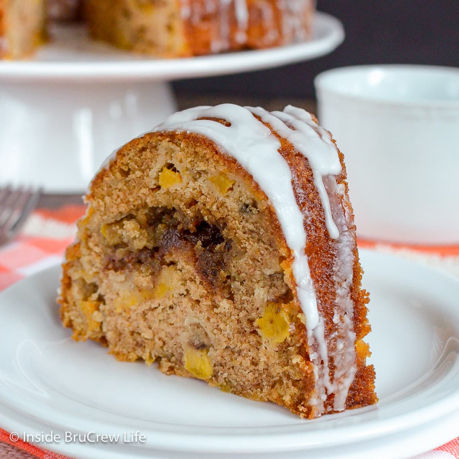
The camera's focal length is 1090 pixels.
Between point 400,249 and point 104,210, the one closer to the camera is point 104,210.
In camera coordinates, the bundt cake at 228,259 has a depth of 30.8 cm.
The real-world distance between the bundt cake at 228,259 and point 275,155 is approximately 3.3 cm.
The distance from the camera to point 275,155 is 29.7 cm.
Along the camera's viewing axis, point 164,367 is 31.9 cm out.
